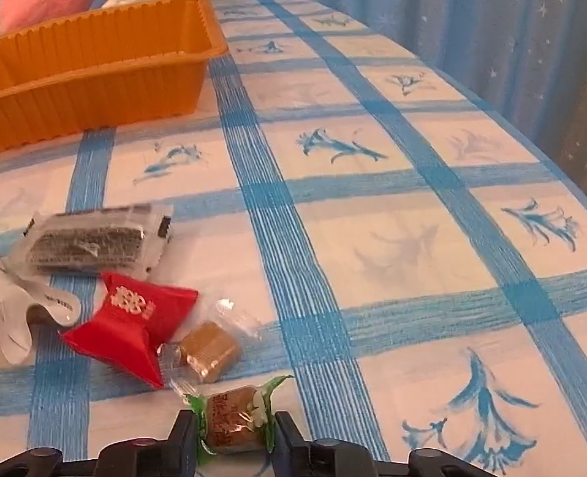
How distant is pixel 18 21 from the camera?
0.501 meters

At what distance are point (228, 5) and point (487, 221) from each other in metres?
0.628

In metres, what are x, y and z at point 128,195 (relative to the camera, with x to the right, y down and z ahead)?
(-0.106, -0.030, 0.286)

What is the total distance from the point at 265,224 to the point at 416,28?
28.76 inches

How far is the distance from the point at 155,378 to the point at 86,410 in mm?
37

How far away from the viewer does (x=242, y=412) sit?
5.31 inches

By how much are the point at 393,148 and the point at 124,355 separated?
0.245m

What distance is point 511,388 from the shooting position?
18.2cm

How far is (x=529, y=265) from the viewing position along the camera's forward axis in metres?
0.242

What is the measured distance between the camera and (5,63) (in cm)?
43.1

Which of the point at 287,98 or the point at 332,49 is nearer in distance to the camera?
the point at 287,98

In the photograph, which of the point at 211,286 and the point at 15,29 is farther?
the point at 15,29

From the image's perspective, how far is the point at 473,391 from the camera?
18.1cm

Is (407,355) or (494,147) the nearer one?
(407,355)

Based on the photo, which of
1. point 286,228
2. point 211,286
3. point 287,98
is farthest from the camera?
point 287,98

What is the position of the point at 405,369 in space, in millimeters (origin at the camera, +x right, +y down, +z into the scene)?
(50, 55, 190)

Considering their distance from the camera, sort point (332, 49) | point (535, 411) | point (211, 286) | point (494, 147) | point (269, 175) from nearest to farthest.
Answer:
point (535, 411)
point (211, 286)
point (269, 175)
point (494, 147)
point (332, 49)

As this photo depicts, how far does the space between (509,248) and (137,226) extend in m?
0.211

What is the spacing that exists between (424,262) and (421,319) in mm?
41

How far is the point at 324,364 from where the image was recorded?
191 mm

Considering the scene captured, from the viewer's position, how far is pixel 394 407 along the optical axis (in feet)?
0.575

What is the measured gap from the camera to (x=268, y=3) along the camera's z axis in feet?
2.346

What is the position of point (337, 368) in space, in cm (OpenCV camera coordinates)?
(1.9, 5.4, 18.9)
